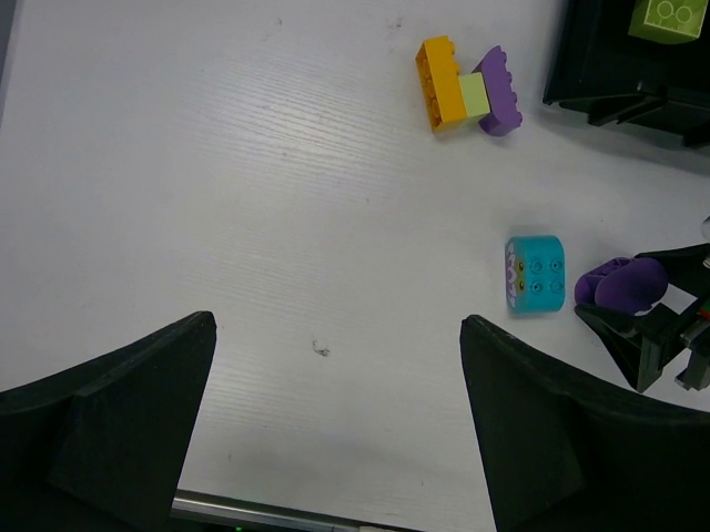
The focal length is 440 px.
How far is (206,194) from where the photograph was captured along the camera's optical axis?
0.347 m

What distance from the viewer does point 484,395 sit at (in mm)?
121

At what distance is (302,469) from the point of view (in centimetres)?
36.4

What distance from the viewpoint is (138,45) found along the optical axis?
13.31 inches

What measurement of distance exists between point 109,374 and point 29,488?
27 millimetres

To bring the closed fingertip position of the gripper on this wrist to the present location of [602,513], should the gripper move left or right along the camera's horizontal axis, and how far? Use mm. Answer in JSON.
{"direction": "right", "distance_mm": 45}

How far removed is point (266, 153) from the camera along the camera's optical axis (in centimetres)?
34.9

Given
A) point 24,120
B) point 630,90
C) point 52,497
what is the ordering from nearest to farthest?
1. point 52,497
2. point 630,90
3. point 24,120

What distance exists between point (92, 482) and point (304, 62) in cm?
33.9

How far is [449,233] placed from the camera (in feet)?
1.188

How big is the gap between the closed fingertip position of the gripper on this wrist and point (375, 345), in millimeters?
219

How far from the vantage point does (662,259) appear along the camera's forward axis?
333 mm

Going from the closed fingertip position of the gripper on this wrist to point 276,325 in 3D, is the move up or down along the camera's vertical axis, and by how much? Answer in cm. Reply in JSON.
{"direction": "down", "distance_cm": 2.6}

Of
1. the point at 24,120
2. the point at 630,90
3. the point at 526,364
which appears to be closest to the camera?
the point at 526,364

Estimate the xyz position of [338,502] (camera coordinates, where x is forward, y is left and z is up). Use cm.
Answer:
(36.8, 1.0, -19.6)

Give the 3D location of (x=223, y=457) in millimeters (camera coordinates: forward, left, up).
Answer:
(359, 106, -154)

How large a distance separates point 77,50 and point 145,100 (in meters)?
0.064

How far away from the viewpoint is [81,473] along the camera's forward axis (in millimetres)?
77

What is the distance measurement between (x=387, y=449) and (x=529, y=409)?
0.303 m

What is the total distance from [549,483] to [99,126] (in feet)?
1.256

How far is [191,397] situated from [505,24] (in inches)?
14.83

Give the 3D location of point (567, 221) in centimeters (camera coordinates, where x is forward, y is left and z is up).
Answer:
(36.8, -18.5, 4.4)

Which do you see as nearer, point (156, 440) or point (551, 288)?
point (156, 440)

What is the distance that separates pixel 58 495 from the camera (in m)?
0.072

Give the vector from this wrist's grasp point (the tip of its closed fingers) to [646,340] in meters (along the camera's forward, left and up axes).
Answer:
(0.106, -0.182, -0.024)

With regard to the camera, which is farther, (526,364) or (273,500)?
(273,500)

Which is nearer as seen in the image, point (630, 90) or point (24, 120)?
point (630, 90)
